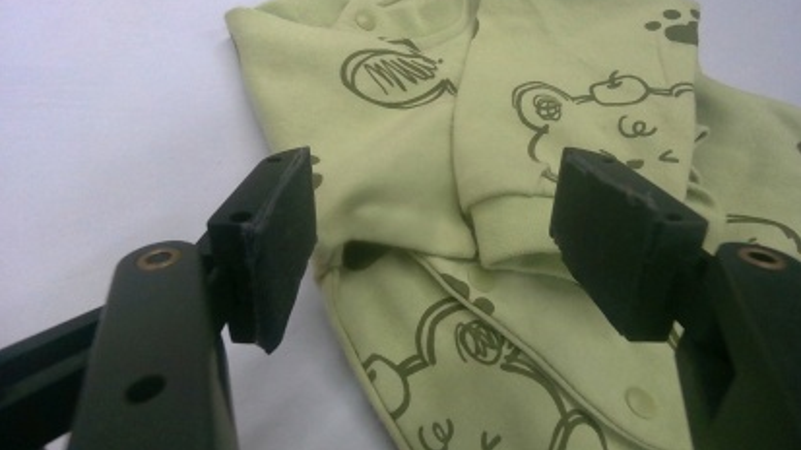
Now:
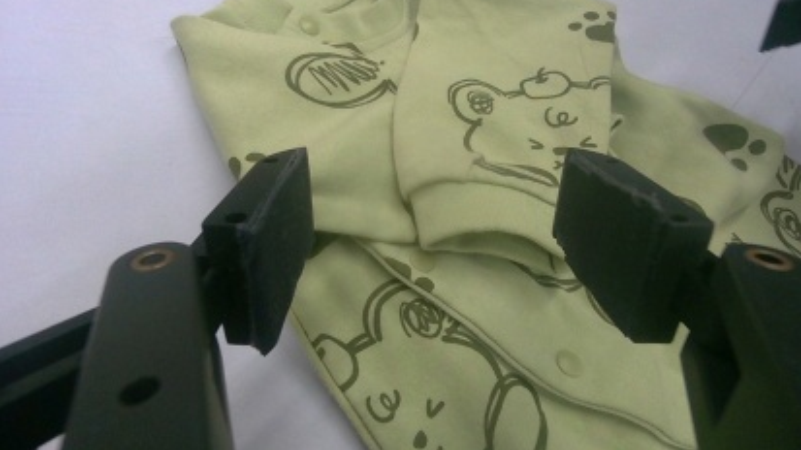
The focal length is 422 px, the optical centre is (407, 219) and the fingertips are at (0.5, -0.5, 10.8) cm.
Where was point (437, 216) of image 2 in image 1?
[500, 231]
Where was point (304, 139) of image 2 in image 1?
[359, 141]
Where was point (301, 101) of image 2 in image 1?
[356, 101]
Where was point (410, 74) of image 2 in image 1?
[470, 75]
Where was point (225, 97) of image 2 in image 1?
[278, 94]
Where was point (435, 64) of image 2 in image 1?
[497, 65]
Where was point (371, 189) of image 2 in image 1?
[429, 199]
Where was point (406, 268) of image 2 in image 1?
[464, 286]
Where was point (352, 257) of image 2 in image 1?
[405, 271]
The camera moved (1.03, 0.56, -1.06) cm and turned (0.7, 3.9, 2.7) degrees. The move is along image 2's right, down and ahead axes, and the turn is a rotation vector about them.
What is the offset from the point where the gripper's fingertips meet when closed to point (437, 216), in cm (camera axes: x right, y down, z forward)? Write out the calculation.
In image 1: (500, 231)
Lens distortion: small
With the camera's turn undone = (500, 231) rotated by (-0.7, -3.9, -2.7) degrees = (471, 232)
Parallax in x = 471 - 437 = 34 px
Pixels from centre = 471 - 407 = 64 px
Depth = (focal length · move right - pixels from centre · move ahead) / parallax = (422 · 1.03 - 64 · (-1.06)) / 34 = (434.66 - (-67.84)) / 34 = 502.5 / 34 = 14.8 cm
Right of the camera = (x - centre x) · depth / focal length = (437 - 407) · 14.8 / 422 = 1.1 cm
Down from the camera = (y - centre y) · depth / focal length = (216 - 219) · 14.8 / 422 = -0.1 cm
Offset = (right, down, depth) - fingertips = (1.1, -0.1, 14.8) - (0.5, -0.5, 10.8) = (0.6, 0.4, 4.0) cm
Between the fingers? no
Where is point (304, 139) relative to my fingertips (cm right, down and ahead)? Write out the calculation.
In image 1: (359, 141)
Lens distortion: small
With the camera's turn undone = (359, 141) rotated by (-0.7, -3.9, -2.7) degrees = (326, 149)
Parallax in x = 326 - 304 = 22 px
Pixels from centre = 326 - 407 = -81 px
Depth = (focal length · move right - pixels from centre · move ahead) / parallax = (422 · 1.03 - (-81) · (-1.06)) / 22 = (434.66 - 85.86) / 22 = 348.8 / 22 = 15.9 cm
Right of the camera = (x - centre x) · depth / focal length = (304 - 407) · 15.9 / 422 = -3.9 cm
Down from the camera = (y - centre y) · depth / focal length = (139 - 219) · 15.9 / 422 = -3.0 cm
Offset = (right, down, depth) - fingertips = (-3.9, -3.0, 15.9) - (0.5, -0.5, 10.8) = (-4.4, -2.5, 5.1) cm
Between the fingers? no
